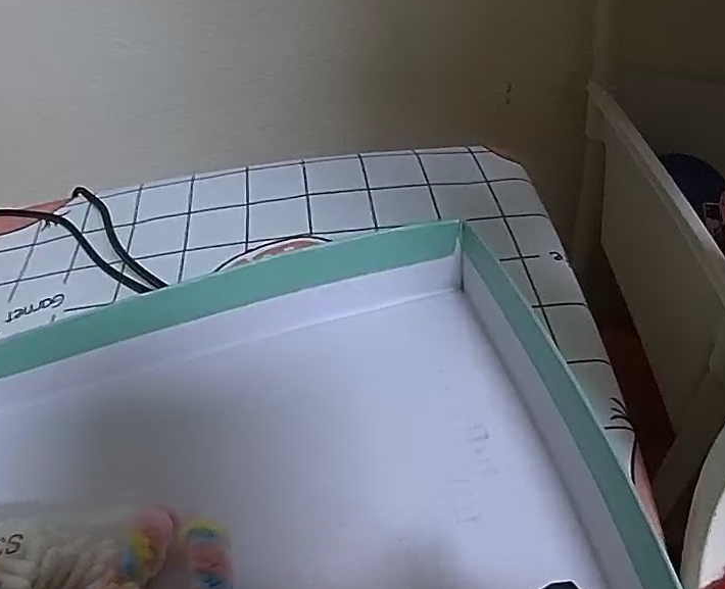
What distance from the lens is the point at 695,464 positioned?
0.884ft

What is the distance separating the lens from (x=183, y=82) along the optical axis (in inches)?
14.25

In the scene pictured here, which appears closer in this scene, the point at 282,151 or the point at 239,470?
the point at 239,470

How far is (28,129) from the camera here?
366 millimetres

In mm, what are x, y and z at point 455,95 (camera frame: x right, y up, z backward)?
(61, 126, -381)

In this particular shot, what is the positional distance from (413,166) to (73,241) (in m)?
0.175

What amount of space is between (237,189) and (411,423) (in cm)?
16.7

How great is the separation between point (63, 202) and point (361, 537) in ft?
0.848

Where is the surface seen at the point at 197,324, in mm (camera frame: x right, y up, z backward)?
(-57, -10, -214)

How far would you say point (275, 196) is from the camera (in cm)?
30.1

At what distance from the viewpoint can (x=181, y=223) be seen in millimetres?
293

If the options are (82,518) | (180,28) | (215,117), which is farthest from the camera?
(215,117)

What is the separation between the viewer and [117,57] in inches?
13.58

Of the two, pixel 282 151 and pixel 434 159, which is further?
pixel 282 151

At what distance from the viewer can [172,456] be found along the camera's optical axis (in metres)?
0.189

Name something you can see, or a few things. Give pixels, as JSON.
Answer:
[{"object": "black cord", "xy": [98, 255]}]

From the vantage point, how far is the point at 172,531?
0.139 m

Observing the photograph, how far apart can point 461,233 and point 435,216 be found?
0.208 feet
